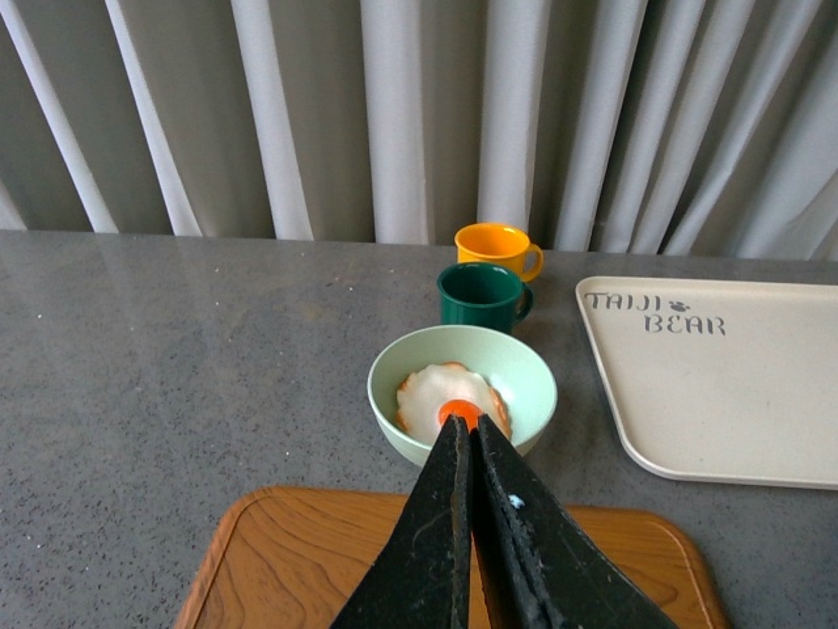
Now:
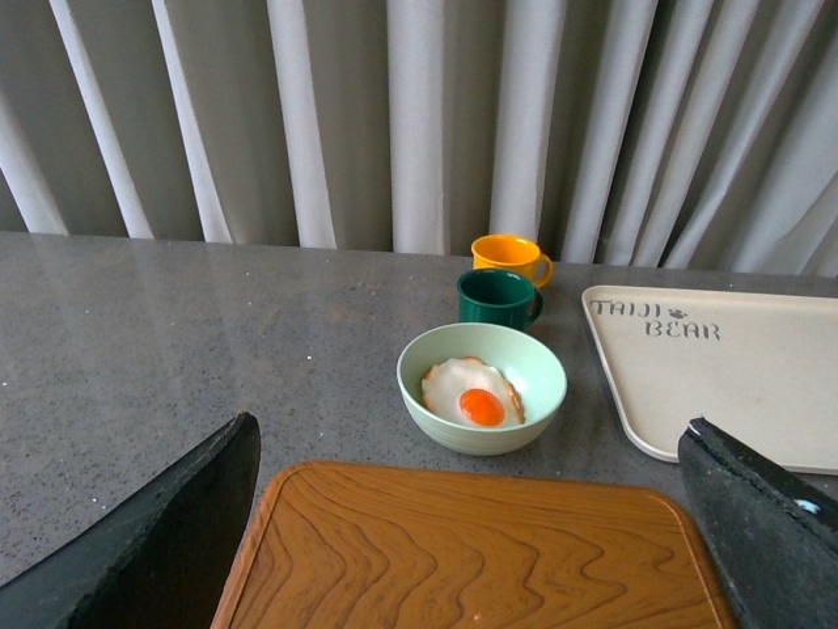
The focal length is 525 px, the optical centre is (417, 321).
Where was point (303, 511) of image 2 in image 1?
[259, 549]
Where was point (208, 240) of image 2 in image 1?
[177, 233]
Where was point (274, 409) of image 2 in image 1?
[236, 425]
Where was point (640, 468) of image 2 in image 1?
[640, 486]
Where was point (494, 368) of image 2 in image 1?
[478, 375]
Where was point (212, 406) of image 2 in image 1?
[169, 423]
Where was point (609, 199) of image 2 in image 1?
[605, 182]
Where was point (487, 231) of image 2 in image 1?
[475, 217]
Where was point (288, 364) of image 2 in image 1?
[255, 373]
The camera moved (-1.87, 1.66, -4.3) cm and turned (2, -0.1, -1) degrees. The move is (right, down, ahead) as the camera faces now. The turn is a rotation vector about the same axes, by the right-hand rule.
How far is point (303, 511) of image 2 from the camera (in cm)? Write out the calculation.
In image 1: (259, 549)
Lens distortion: small
With the camera's turn undone = (259, 549) rotated by (-2, 0.1, 1) degrees = (253, 568)
Shift in y = 568 - 511 = 57 px
Pixels from centre = 568 - 321 = 247 px
Depth = (focal length × move down - pixels from centre × move ahead) / shift = (525 × 1.66 - 247 × (-4.3)) / 57 = (871.5 - (-1062.1)) / 57 = 1933.6 / 57 = 33.9 cm
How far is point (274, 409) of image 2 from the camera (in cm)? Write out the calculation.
In image 1: (236, 425)
Lens distortion: small
With the camera's turn undone = (236, 425) rotated by (-2, 0.1, 1) degrees = (234, 441)
Shift in x = 234 - 274 = -40 px
Pixels from centre = 234 - 417 = -183 px
Depth = (focal length × move right - pixels from centre × move ahead) / shift = (525 × (-1.87) - (-183) × (-4.3)) / (-40) = (-981.75 - 786.9) / (-40) = -1768.65 / (-40) = 44.2 cm
